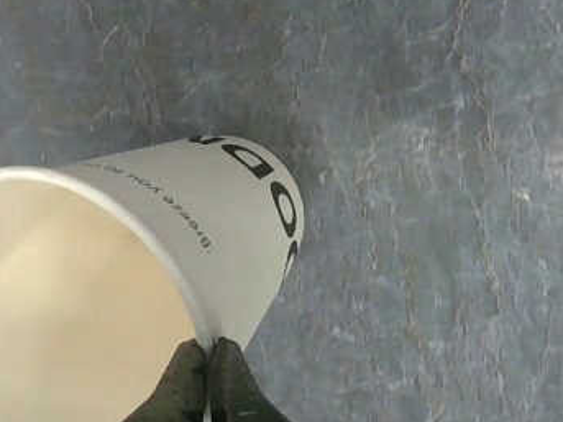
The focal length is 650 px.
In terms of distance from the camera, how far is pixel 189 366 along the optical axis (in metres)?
0.12

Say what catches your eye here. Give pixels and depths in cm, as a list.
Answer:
- cream-white tapered paper cup (94, 319): 19.4 cm
- grey stone-look table (471, 204): 25.0 cm

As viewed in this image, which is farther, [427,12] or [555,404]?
[555,404]

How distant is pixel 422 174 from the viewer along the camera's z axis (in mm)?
250

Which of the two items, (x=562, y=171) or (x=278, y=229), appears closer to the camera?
(x=278, y=229)

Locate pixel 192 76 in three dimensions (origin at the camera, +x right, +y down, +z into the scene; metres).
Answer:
(-0.035, -0.052, 0.257)

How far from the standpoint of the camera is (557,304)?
25.7cm

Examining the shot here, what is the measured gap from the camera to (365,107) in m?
0.25

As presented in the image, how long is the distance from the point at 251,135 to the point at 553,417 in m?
0.17

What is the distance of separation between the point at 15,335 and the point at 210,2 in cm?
14.0

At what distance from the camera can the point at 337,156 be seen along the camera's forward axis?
256 millimetres

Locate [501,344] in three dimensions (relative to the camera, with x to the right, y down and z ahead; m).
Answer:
(0.090, 0.055, 0.269)

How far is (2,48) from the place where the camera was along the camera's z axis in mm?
272

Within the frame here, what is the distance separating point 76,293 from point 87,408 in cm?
3.6

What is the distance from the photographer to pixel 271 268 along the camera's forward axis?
0.20 meters

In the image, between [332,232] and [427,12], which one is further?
[332,232]

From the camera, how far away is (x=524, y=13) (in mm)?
222

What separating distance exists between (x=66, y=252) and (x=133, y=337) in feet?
0.11
